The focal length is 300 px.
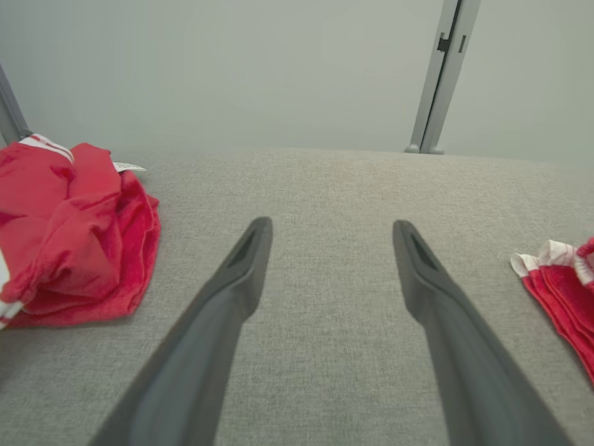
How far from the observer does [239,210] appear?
0.956 feet

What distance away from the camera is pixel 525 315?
0.201 metres

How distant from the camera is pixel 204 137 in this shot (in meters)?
0.784

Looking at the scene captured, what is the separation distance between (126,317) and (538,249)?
0.330 meters

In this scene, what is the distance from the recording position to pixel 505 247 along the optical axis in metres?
0.254

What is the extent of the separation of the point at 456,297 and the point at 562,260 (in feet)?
0.680

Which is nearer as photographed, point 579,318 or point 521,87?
point 579,318

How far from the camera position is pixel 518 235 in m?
0.266

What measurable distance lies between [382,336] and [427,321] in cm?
12.5

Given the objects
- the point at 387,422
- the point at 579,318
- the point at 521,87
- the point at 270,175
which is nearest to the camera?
the point at 387,422

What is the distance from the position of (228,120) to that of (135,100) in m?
0.217

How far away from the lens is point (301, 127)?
0.761m

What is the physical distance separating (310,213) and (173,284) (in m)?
0.130

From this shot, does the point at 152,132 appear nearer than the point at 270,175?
No

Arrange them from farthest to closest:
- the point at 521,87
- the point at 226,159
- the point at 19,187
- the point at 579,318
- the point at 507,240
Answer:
the point at 521,87
the point at 226,159
the point at 507,240
the point at 19,187
the point at 579,318

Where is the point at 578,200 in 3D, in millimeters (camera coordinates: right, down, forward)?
(332, -26, 323)

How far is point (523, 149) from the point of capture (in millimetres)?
765

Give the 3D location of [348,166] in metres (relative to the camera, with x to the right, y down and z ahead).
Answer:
(0.064, -0.071, 0.375)

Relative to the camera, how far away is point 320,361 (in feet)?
0.592

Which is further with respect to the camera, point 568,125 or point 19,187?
point 568,125

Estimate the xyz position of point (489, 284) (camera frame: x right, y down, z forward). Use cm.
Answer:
(14.8, 4.8, 22.2)

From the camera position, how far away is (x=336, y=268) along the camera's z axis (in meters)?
0.234

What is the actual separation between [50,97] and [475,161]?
0.925m
